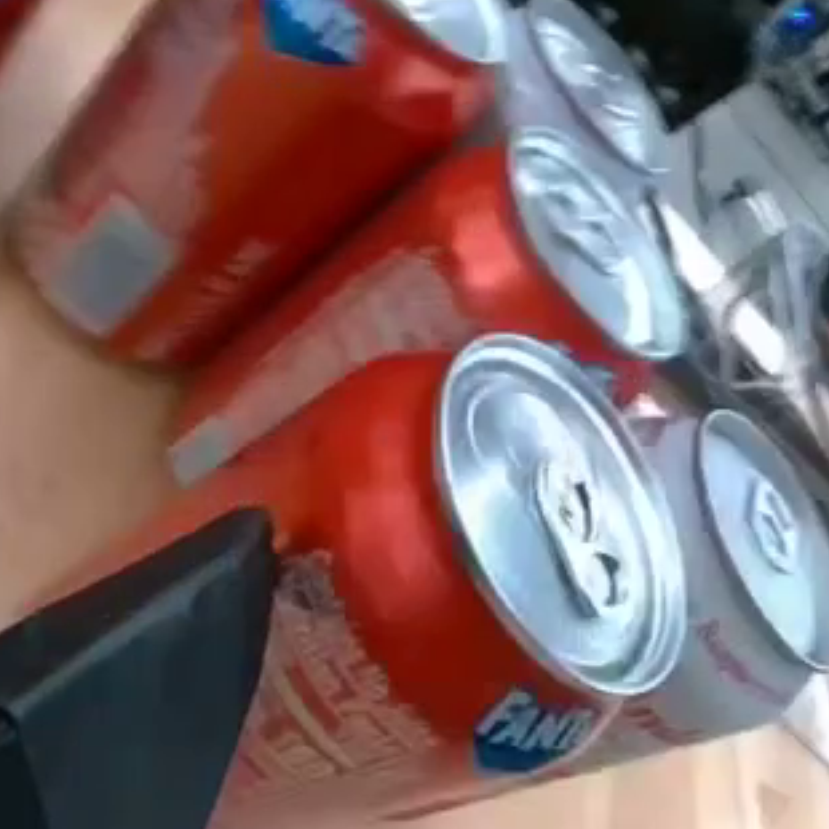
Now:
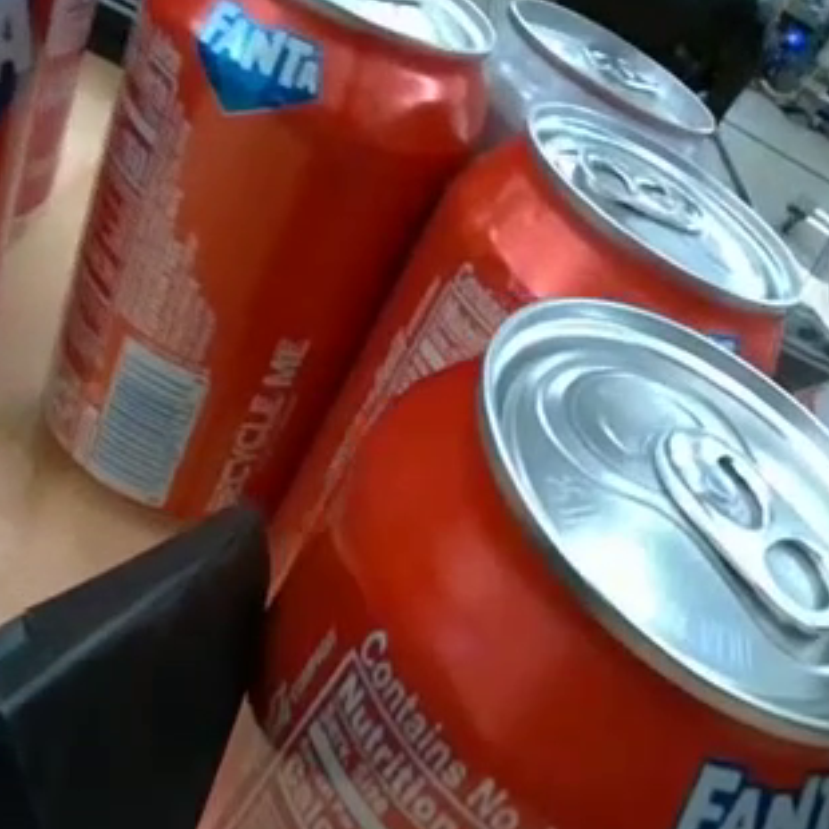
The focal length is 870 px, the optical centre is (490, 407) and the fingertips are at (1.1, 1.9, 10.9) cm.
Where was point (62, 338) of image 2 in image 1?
[48, 164]
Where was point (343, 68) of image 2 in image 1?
[375, 46]
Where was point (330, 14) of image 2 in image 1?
out of view
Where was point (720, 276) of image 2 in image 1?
[620, 319]
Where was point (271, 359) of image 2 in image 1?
[237, 251]
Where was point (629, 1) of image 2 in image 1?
out of view
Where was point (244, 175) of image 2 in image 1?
[266, 102]
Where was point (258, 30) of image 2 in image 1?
out of view
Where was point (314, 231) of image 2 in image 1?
[309, 165]
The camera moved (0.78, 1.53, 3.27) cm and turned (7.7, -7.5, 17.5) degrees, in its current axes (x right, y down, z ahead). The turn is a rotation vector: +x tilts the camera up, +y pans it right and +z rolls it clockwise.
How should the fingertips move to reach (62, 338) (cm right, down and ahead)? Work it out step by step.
Same point in image 1: (48, 164)
Lens distortion: small
With the camera's turn undone = (48, 164) rotated by (-7.7, 7.5, -17.5) degrees = (157, 410)
Shift in x = 157 - 62 = 95 px
Pixels from centre = 157 - 490 = -333 px
Depth = (focal length × move right - pixels from centre × move ahead) / shift = (870 × 0.78 - (-333) × 3.27) / 95 = (678.6 - (-1088.91)) / 95 = 1767.51 / 95 = 18.6 cm
Right of the camera = (x - centre x) × depth / focal length = (62 - 490) × 18.6 / 870 = -9.2 cm
Down from the camera = (y - centre y) × depth / focal length = (338 - 407) × 18.6 / 870 = -1.5 cm
Offset = (right, down, depth) - fingertips = (-9.2, -1.5, 18.6) - (1.1, 1.9, 10.9) = (-10.3, -3.4, 7.7) cm
Would closing now pinch that exact spot? no
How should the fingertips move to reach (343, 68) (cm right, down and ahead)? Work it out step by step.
Same point in image 1: (375, 46)
Lens distortion: small
With the camera's turn undone = (375, 46) rotated by (-7.7, 7.5, -17.5) degrees = (410, 210)
Shift in y = 210 - 68 = 142 px
Pixels from centre = 210 - 407 = -197 px
Depth = (focal length × move down - pixels from centre × move ahead) / shift = (870 × 1.53 - (-197) × 3.27) / 142 = (1331.1 - (-644.19)) / 142 = 1975.29 / 142 = 13.9 cm
Right of the camera = (x - centre x) × depth / focal length = (343 - 490) × 13.9 / 870 = -2.3 cm
Down from the camera = (y - centre y) × depth / focal length = (68 - 407) × 13.9 / 870 = -5.4 cm
Offset = (right, down, depth) - fingertips = (-2.3, -5.4, 13.9) - (1.1, 1.9, 10.9) = (-3.4, -7.3, 3.0) cm
Would closing now pinch that exact spot? no
